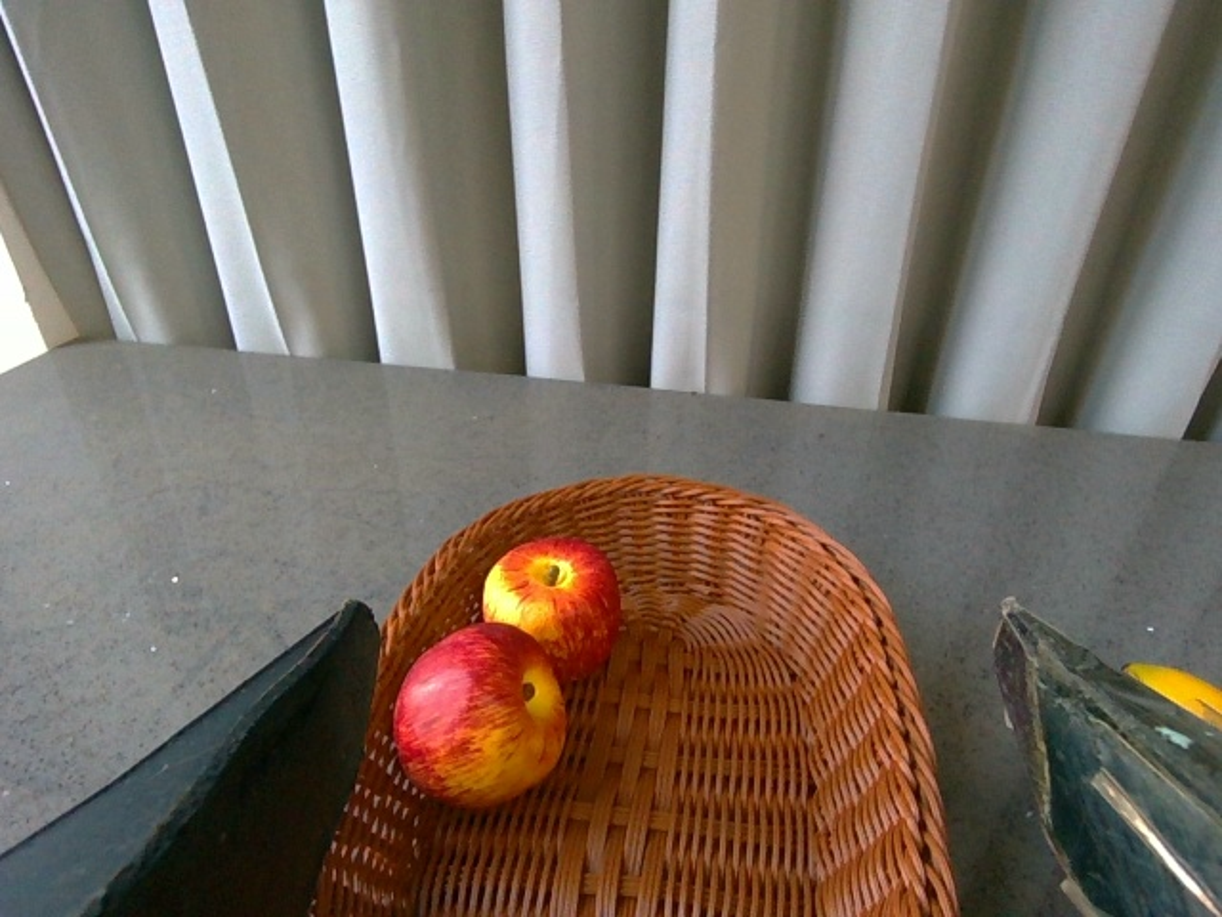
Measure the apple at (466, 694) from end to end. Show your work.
Real size ≈ 6.9 cm
Edges: (439, 640), (517, 795)
Size in pixels = √((517 − 439)² + (795 − 640)²) = 174 px
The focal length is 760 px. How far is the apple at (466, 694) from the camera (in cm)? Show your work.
Distance = focal length × real size / size in pixels = 760 × 6.9 / 174 = 30.1 cm
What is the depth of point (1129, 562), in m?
0.504
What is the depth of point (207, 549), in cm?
51.1
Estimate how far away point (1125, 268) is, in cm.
61.7
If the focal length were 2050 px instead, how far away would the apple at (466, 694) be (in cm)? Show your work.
Distance = focal length × real size / size in pixels = 2050 × 6.9 / 174 = 81.3 cm
